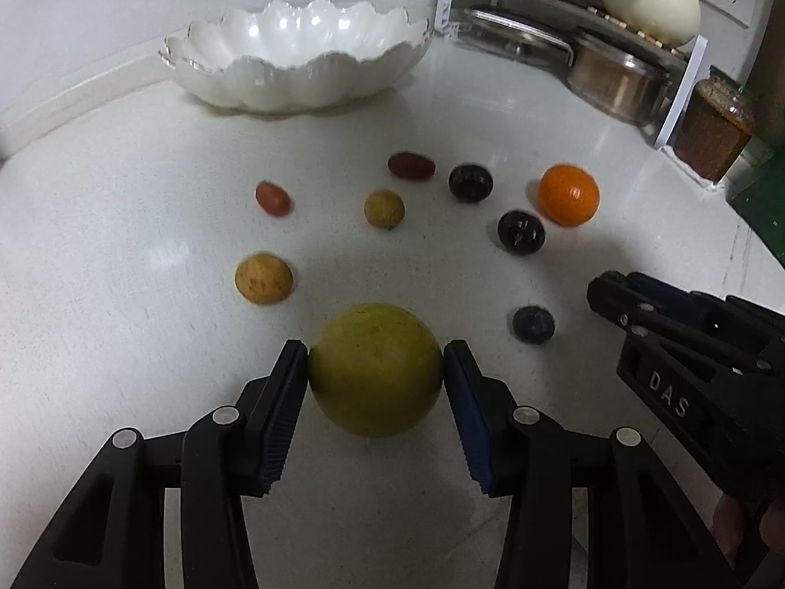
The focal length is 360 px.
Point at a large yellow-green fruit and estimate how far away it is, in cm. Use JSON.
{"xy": [375, 368], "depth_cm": 10.0}
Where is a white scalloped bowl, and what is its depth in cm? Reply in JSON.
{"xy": [240, 74], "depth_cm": 22.6}
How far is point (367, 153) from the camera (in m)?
0.261
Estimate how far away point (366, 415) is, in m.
0.101
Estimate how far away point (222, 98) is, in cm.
26.0
